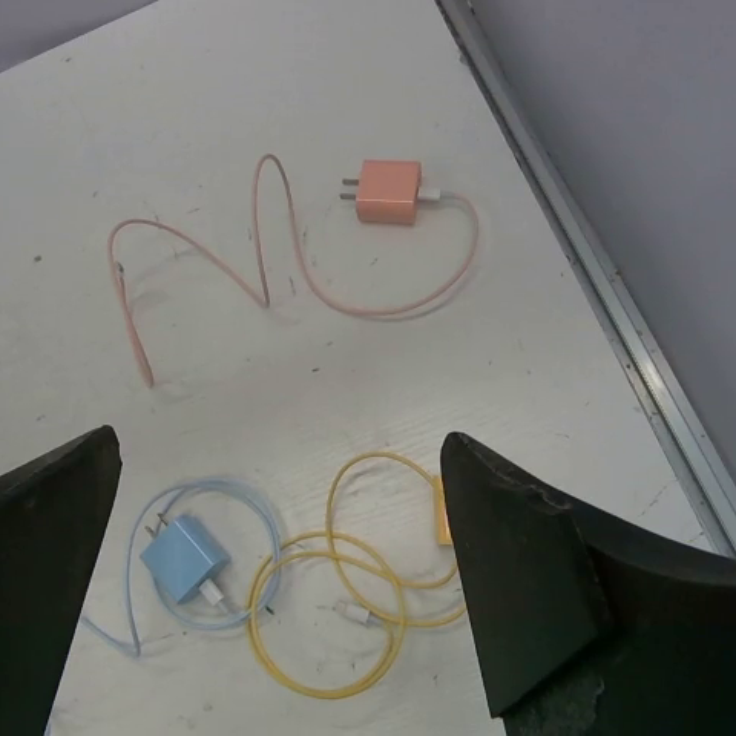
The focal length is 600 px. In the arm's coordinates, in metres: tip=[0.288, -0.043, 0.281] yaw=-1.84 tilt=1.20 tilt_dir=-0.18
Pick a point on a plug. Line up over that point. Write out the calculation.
Plug: pixel (387, 195)
Where the gripper would land: (386, 518)
Offset right in the picture ≈ 0.011 m
Offset up in the picture ≈ 0.222 m
Picture right, in the arm's axes = (cos(yaw), sin(yaw)) = (cos(-1.84), sin(-1.84)) = (-0.266, -0.964)
Picture up, in the arm's axes = (-sin(yaw), cos(yaw)) = (0.964, -0.266)
Move = offset right × picture right + offset up × picture up = 0.011 × (-0.266, -0.964) + 0.222 × (0.964, -0.266) = (0.211, -0.070) m
Target = tip + move = (0.288, -0.043) + (0.211, -0.070) = (0.499, -0.113) m
Distance to move = √(0.211² + (-0.070)²) = 0.222 m
Lined up before the move (within 0.02 m)? 0.222 ≥ 0.02, so no
